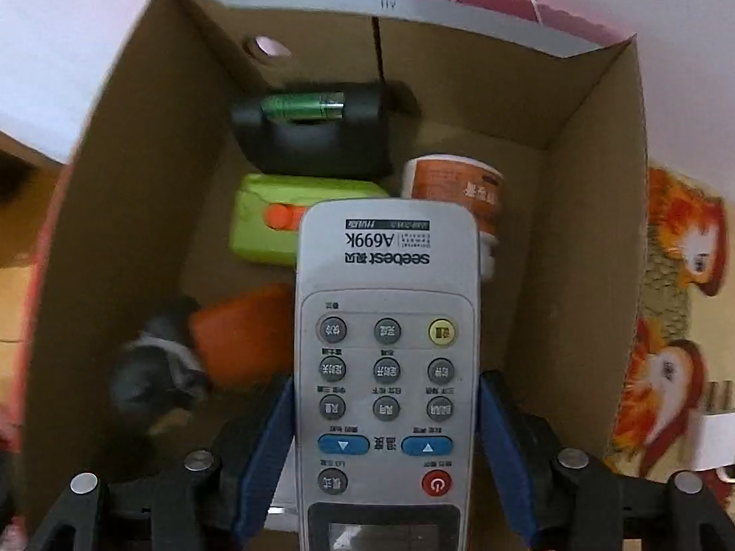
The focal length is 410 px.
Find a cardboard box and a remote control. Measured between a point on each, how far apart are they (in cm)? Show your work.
Cardboard box: at (143, 221), depth ~ 15.6 cm
Remote control: at (386, 370), depth ~ 11.2 cm
Offset across the image ~ 11.8 cm
Depth offset = 15.6 - 11.2 = 4.4 cm
Distance = sqrt(offset across the image**2 + depth offset**2) = sqrt(11.8**2 + 4.4**2) = 12.6 cm
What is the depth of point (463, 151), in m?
0.190
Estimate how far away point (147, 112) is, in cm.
13.7
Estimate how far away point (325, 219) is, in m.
0.119
